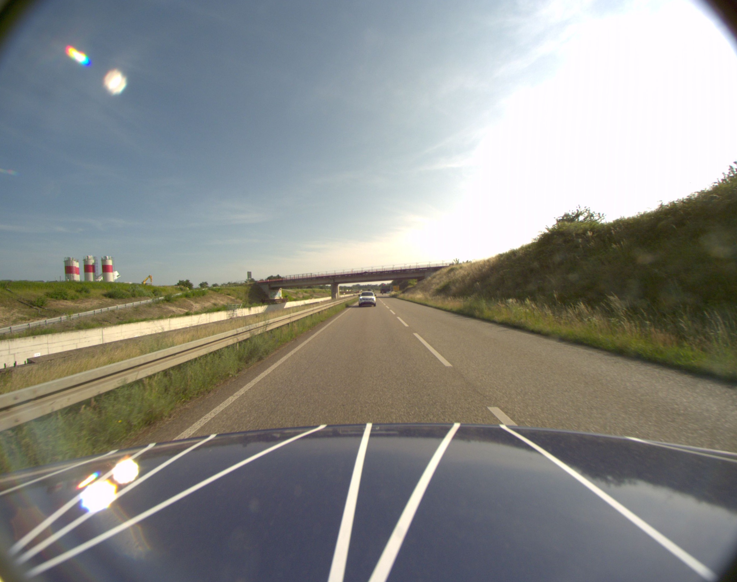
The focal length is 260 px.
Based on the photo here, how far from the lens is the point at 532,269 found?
63.5ft

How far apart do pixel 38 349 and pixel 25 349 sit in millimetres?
956

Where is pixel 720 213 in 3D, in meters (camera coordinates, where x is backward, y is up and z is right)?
(-9.89, 2.96, 13.47)

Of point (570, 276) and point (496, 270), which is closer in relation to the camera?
point (570, 276)

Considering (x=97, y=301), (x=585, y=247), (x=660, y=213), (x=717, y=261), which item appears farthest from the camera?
(x=97, y=301)

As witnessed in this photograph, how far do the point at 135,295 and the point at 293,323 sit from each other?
7001 centimetres

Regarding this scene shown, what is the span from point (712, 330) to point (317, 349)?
421 inches

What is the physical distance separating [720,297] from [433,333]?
822 cm

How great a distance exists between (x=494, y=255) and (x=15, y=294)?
2777 inches

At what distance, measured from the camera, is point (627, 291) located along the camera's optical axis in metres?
10.6

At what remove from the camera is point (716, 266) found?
8.54 metres

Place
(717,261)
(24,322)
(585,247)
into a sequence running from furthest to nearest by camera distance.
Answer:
(24,322), (585,247), (717,261)

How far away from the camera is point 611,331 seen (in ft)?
23.7

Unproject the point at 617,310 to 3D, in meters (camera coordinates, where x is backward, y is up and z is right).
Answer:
(-9.94, -0.77, 9.60)

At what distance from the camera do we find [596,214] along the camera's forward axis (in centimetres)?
2991

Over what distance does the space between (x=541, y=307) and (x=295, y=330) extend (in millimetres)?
12968

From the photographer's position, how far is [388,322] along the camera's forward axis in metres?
14.0

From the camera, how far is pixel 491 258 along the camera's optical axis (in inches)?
1322

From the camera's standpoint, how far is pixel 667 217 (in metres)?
12.5

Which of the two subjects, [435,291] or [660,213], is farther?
[435,291]

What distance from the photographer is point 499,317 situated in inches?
478

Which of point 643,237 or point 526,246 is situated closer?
point 643,237

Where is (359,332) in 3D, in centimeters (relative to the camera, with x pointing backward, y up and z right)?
(-1051, -170, -36)
